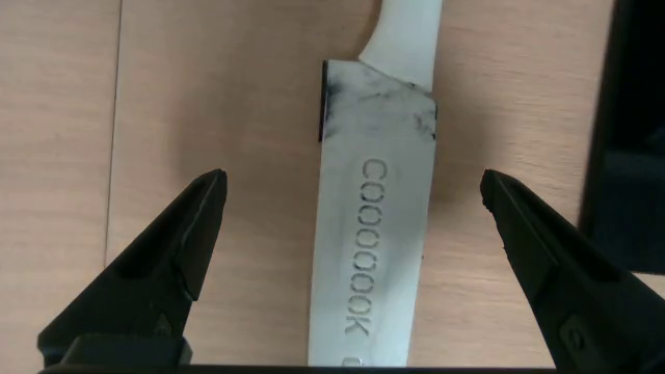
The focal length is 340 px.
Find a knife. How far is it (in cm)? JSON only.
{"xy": [379, 271], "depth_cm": 14.1}
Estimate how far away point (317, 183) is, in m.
0.148
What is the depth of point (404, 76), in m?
0.137
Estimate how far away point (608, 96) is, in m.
0.154
